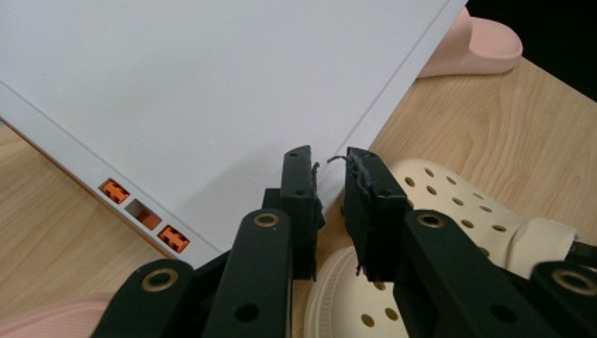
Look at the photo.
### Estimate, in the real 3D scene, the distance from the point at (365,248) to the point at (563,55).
I'd say 58.2 cm.

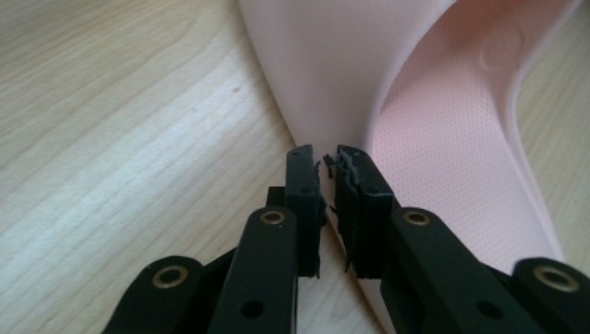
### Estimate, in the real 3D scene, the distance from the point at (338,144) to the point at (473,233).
I'd say 9.0 cm.

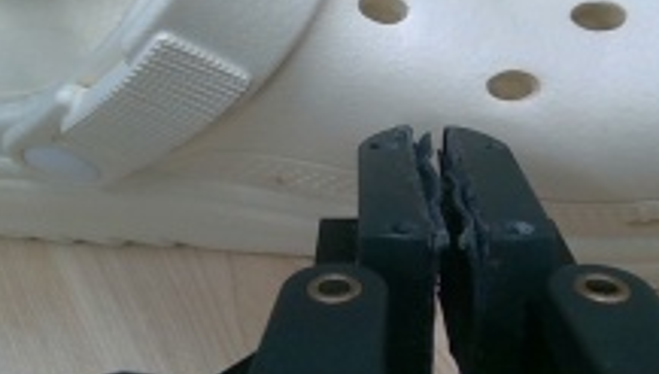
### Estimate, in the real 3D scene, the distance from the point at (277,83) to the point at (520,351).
I'd say 7.0 cm.

